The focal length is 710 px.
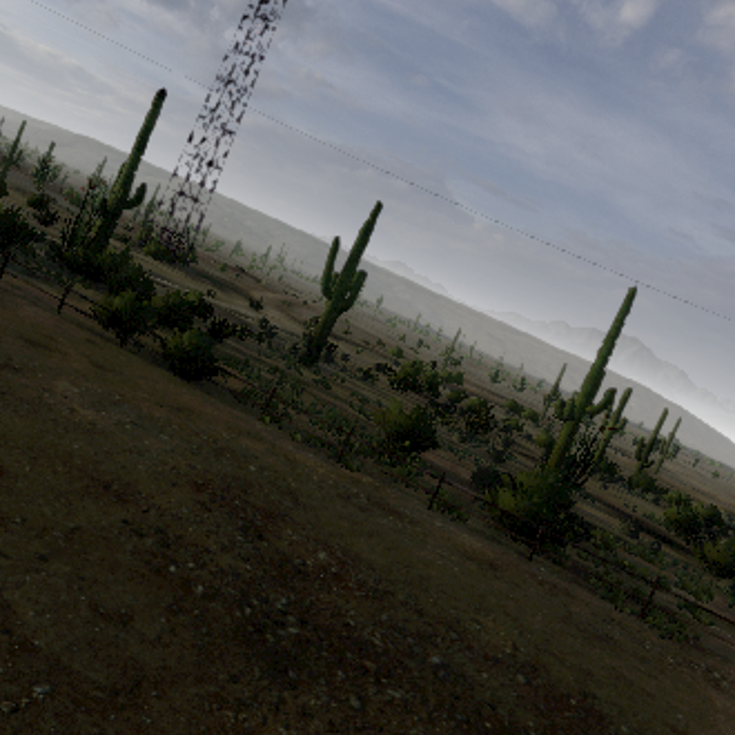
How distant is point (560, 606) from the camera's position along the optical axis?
15.4 meters

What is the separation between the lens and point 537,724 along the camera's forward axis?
372 inches

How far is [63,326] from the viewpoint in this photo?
64.7 feet

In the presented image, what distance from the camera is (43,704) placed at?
5565 millimetres

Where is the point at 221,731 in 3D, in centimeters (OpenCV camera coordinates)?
(-131, 312, 635)

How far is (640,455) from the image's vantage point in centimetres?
6587

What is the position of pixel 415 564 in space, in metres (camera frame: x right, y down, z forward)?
(0.73, 3.44, 13.30)

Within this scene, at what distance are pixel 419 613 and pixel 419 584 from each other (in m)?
1.29

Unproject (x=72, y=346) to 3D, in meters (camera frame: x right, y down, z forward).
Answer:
(-7.86, -0.56, 17.94)

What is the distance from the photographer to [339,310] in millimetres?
40424

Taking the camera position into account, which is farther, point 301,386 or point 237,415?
point 301,386

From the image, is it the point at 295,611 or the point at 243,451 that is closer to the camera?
the point at 295,611

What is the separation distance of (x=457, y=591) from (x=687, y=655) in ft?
21.0

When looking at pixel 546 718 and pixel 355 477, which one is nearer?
pixel 546 718

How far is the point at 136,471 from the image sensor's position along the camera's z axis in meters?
11.0

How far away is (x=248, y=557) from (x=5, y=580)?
374 cm

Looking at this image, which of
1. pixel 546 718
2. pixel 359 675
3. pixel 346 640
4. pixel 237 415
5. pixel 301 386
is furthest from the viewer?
pixel 301 386

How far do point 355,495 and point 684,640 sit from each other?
815 centimetres

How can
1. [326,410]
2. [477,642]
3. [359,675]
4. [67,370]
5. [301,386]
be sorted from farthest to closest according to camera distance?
1. [301,386]
2. [326,410]
3. [67,370]
4. [477,642]
5. [359,675]

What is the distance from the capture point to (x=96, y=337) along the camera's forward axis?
20515 mm

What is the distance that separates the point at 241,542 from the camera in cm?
1033

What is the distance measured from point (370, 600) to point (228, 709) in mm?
4139

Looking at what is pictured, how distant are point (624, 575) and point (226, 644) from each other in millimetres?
18068
